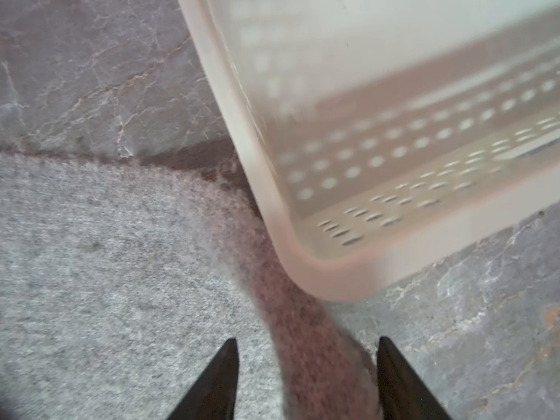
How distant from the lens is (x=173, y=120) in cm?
15.6

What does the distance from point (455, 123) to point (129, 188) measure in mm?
195

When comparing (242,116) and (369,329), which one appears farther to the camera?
(369,329)

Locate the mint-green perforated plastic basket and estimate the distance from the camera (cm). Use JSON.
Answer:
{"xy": [340, 270], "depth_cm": 7.4}

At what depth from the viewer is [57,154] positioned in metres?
0.156

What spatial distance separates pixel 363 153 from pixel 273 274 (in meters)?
0.085

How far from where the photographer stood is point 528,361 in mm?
157

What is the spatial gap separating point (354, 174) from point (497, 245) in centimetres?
10.3

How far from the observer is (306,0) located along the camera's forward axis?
15.2 cm

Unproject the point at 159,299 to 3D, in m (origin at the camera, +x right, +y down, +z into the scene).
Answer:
(-0.067, 0.047, 0.157)

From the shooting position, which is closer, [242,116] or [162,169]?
[242,116]

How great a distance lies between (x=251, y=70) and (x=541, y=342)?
24.2cm

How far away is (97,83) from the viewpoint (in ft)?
0.512

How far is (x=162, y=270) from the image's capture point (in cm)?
15.7

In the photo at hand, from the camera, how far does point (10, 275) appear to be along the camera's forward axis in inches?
6.17

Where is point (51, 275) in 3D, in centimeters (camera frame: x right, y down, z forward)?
(-12.3, 3.3, 15.7)

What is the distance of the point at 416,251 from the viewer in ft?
0.244

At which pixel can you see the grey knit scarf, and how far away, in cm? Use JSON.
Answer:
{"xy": [74, 240], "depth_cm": 15.7}
